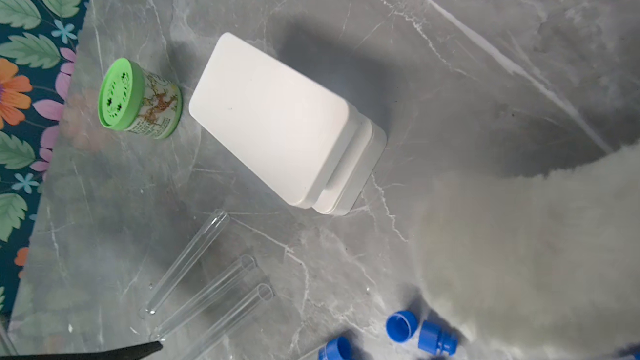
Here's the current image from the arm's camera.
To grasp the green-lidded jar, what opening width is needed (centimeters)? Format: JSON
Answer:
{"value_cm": 8.5}
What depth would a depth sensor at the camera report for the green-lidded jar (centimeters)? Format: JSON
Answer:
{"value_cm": 31.8}
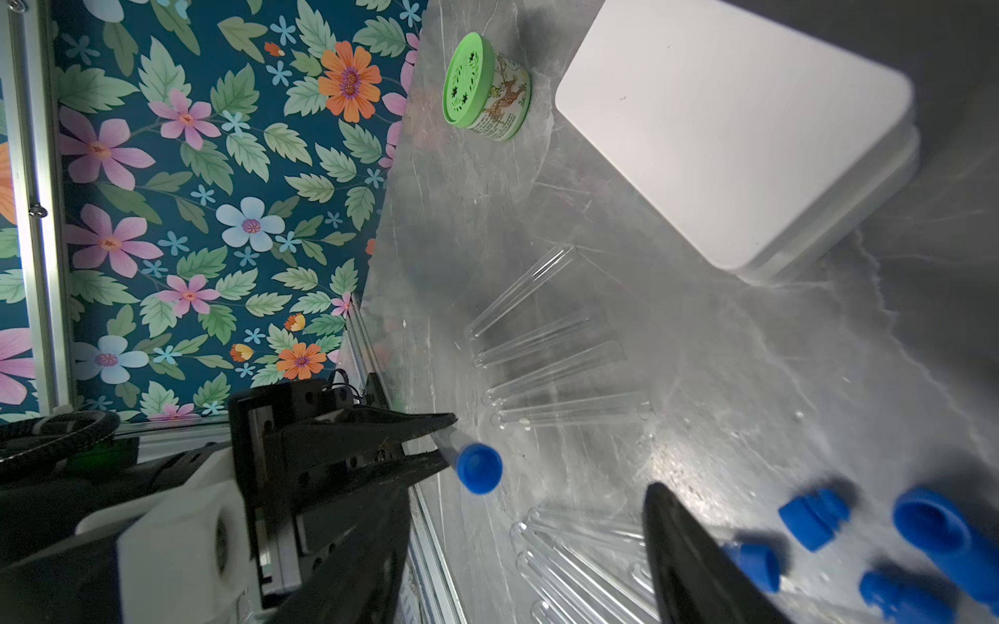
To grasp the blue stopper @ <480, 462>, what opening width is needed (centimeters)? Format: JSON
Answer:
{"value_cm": 1.8}
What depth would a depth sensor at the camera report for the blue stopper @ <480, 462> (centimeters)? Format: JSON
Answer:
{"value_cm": 13.2}
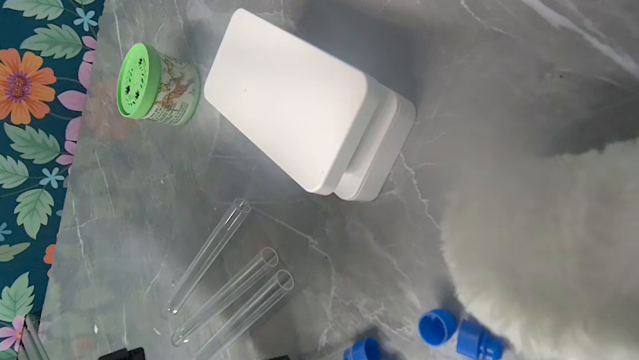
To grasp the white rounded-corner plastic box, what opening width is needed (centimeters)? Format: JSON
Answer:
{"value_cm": 6.4}
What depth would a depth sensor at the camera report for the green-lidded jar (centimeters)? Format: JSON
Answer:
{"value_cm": 35.3}
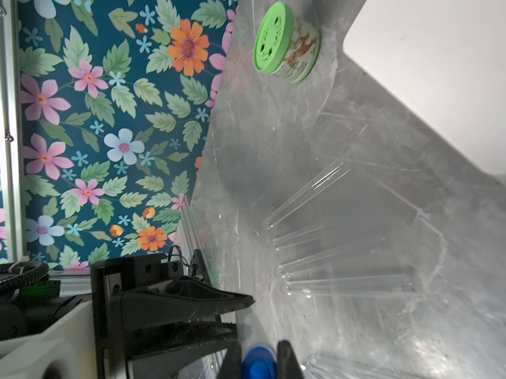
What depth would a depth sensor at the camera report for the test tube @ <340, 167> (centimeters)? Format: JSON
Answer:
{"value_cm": 24.9}
